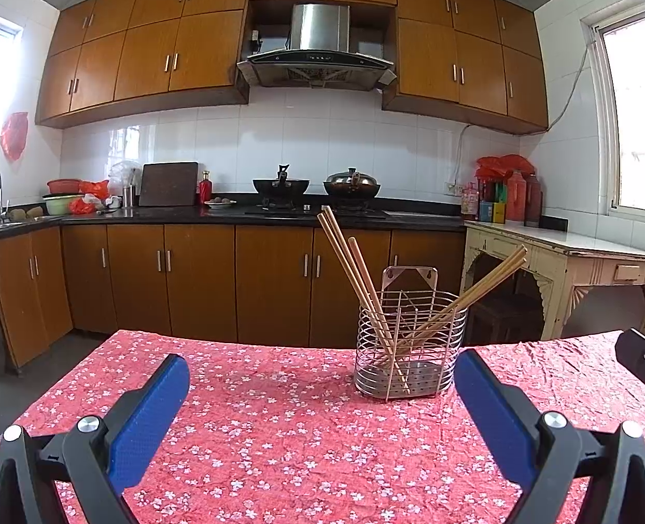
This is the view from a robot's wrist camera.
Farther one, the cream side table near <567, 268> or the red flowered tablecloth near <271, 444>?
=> cream side table
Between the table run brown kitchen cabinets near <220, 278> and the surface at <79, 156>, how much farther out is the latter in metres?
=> 0.32
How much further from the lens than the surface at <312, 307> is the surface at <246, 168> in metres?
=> 0.37
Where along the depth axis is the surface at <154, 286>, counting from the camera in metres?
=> 1.47
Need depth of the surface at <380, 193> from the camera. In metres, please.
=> 1.98
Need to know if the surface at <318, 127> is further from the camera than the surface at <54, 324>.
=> yep
